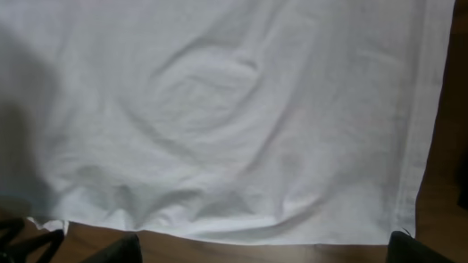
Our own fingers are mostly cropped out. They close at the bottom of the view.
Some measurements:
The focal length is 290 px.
Prompt: I need to line up with the white cloth near column 204, row 115. How far sideways, in mm?
Response: 59 millimetres to the left, approximately.

Prompt: Along the approach direction, how far is the white cloth near column 204, row 115 past the fingertips, in mm?
Response: Looks like 207 millimetres.

